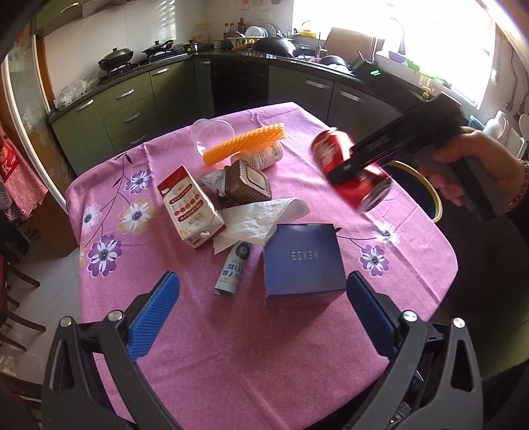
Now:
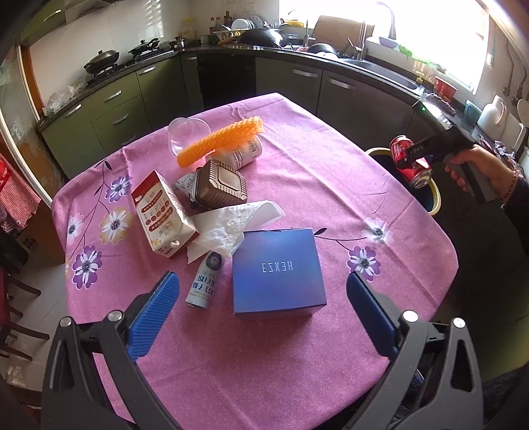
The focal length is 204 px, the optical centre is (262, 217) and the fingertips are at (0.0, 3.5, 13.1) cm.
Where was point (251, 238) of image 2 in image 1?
[281, 230]
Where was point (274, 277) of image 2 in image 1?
[302, 264]
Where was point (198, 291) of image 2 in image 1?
[228, 278]
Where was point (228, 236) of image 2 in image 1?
[260, 226]
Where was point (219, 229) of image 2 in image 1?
[249, 222]
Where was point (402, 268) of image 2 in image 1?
[408, 267]
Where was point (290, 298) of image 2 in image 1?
[316, 283]
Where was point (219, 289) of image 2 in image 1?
[244, 278]
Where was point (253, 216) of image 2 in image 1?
[285, 210]
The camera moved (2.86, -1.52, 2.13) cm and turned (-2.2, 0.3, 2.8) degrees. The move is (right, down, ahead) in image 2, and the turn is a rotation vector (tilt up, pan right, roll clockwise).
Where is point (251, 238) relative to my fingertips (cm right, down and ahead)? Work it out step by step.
In image 1: (281, 230)
Lens distortion: small
Without the rotation = (281, 230) rotated by (2.2, -0.3, -2.8) degrees = (280, 221)
Parallax in x = 280 − 251 = 29 px
Pixels from centre = 280 − 262 = 18 px
Depth = (focal length × move right − pixels from centre × move ahead) / parallax = (204 × 2.86 − 18 × 2.13) / 29 = (583.44 − 38.34) / 29 = 545.1 / 29 = 18.8 cm
Right of the camera = (x − centre x) × depth / focal length = (251 − 262) × 18.8 / 204 = -1.0 cm
Down from the camera = (y − centre y) × depth / focal length = (238 − 217) × 18.8 / 204 = 1.9 cm
Offset = (right, down, depth) − fingertips = (-1.0, 1.9, 18.8) − (0.0, 3.5, 13.1) = (-1.0, -1.6, 5.7) cm
Between the fingers? no
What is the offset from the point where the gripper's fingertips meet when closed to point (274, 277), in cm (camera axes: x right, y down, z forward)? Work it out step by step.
In image 1: (302, 264)
Lens distortion: small
Without the rotation = (302, 264) rotated by (2.2, -0.3, -2.8) degrees = (303, 254)
Parallax in x = 303 − 274 = 29 px
Pixels from centre = 303 − 262 = 41 px
Depth = (focal length × move right − pixels from centre × move ahead) / parallax = (204 × 2.86 − 41 × 2.13) / 29 = (583.44 − 87.33) / 29 = 496.11 / 29 = 17.1 cm
Right of the camera ≈ 1.1 cm
Down from the camera ≈ 5.2 cm
Offset = (right, down, depth) − fingertips = (1.1, 5.2, 17.1) − (0.0, 3.5, 13.1) = (1.1, 1.7, 4.0) cm
Between the fingers? no
